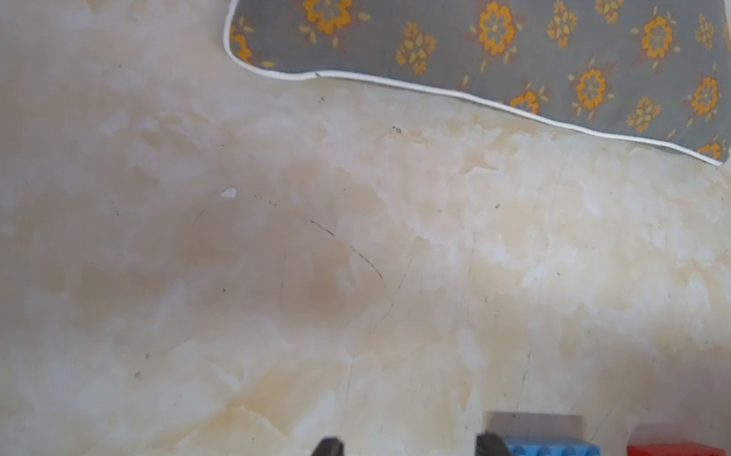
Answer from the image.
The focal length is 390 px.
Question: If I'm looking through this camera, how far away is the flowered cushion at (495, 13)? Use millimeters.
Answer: 207 millimeters

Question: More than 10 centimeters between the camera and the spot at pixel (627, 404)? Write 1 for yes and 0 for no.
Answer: 1

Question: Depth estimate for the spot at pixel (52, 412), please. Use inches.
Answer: 6.6 inches

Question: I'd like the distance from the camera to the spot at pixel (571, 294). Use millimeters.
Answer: 242 millimeters

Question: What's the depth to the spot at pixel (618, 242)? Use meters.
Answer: 0.261 meters

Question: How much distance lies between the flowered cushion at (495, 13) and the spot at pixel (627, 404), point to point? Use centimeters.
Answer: 24.0 centimeters

